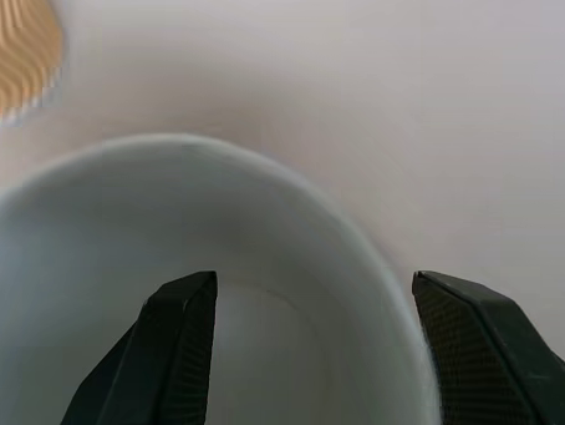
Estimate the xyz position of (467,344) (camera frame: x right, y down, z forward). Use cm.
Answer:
(2.8, 2.0, 7.4)

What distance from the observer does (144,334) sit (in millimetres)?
68

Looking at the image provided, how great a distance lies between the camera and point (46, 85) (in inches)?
6.84

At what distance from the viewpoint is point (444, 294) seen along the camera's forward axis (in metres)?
0.082

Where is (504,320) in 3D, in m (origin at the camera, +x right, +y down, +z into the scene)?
(0.032, 0.016, 0.071)

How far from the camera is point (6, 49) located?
148 millimetres

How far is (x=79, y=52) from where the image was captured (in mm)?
188

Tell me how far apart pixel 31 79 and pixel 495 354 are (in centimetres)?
16.5

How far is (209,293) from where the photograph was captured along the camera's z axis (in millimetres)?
79

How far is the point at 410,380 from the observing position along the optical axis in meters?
0.079

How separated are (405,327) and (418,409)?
0.53 inches

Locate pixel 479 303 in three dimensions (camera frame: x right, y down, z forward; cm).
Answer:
(3.0, 1.4, 7.5)

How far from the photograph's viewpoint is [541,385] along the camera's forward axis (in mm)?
62

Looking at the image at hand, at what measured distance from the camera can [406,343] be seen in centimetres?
8.1

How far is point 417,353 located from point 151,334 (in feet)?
0.142

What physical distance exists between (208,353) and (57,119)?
13.5cm
